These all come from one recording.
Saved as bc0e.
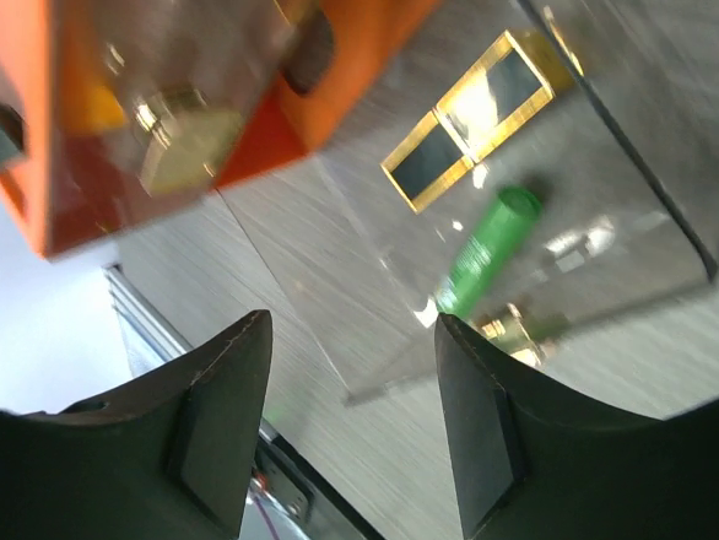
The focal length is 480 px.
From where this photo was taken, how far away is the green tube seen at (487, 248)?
The distance between the camera and the green tube seen at (487, 248) comes out to 7 inches.
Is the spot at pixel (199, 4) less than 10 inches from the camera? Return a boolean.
True
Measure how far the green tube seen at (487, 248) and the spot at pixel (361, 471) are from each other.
Between the green tube seen at (487, 248) and the spot at pixel (361, 471), the distance is 11 inches.
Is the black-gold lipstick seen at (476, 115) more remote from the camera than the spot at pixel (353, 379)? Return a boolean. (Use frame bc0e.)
False
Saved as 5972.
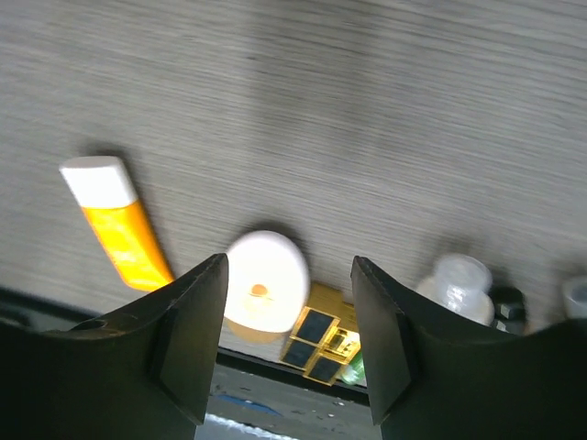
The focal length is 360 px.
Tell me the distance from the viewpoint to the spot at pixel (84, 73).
The spot at pixel (84, 73) sits 7 inches from the camera.
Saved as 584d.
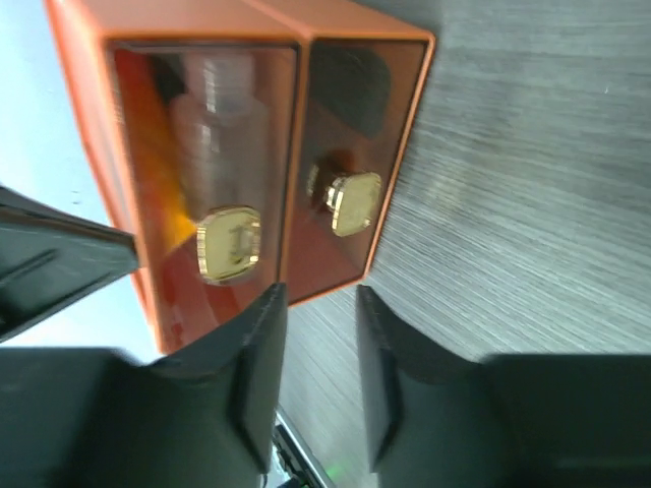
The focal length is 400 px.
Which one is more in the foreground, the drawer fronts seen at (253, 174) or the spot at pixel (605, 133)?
Of the drawer fronts seen at (253, 174) and the spot at pixel (605, 133), the camera is closer to the spot at pixel (605, 133).
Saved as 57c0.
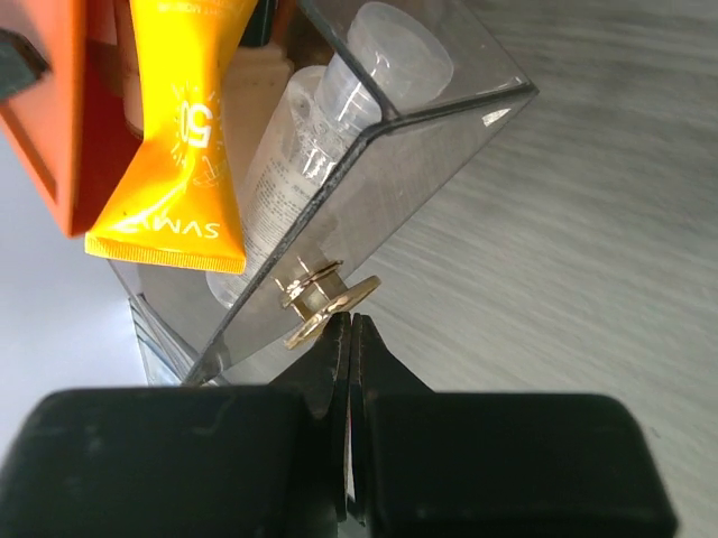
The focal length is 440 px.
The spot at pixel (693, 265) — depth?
Along the camera's viewing axis, the spot at pixel (693, 265) is 6 inches out.
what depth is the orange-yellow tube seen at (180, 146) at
The camera is separated from the orange-yellow tube seen at (180, 146) by 5 inches.
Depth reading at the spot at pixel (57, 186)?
The camera sees the spot at pixel (57, 186) at a depth of 7 inches.
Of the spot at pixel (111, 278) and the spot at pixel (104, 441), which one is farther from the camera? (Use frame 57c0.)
Comparing the spot at pixel (111, 278) and the spot at pixel (104, 441), the more distant object is the spot at pixel (111, 278).
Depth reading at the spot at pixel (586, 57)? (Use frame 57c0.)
The distance between the camera and the spot at pixel (586, 57) comes out to 6 inches.
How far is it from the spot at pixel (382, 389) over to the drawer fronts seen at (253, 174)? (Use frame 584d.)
The Euclidean distance from the spot at pixel (382, 389) to the drawer fronts seen at (253, 174) measures 5 inches.
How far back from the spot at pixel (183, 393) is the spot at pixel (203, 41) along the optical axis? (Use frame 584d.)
The extra depth of the spot at pixel (203, 41) over the spot at pixel (183, 393) is 3 inches.
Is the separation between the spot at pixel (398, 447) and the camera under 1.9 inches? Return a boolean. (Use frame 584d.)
False
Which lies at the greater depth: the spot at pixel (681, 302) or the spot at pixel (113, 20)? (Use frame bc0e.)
Comparing how far the spot at pixel (681, 302) and the spot at pixel (113, 20) are from the camera, the farther is the spot at pixel (681, 302).
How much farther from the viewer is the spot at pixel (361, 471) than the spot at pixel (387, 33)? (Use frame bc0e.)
Compared with the spot at pixel (387, 33), the spot at pixel (361, 471) is farther from the lens by 8 inches.
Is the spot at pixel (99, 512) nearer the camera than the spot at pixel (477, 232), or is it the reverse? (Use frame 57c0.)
Of the spot at pixel (99, 512) and the spot at pixel (477, 232), nearest the camera position is the spot at pixel (99, 512).
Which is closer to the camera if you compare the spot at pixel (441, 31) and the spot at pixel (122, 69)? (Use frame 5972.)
Looking at the spot at pixel (441, 31) and the spot at pixel (122, 69), what sits nearer the lens is the spot at pixel (441, 31).
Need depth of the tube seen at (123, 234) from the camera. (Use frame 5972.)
The distance between the camera and the tube seen at (123, 234) comes out to 9 inches.
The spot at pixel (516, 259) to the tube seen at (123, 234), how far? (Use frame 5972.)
The distance separating the spot at pixel (516, 259) and the tube seen at (123, 234) is roughly 9 inches.
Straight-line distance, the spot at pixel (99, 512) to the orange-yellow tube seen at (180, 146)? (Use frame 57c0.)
The 3D distance between the spot at pixel (99, 512) and the orange-yellow tube seen at (180, 146) comes to 5 inches.
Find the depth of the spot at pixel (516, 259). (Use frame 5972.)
Measured from the camera, the spot at pixel (516, 259) is 8 inches away.
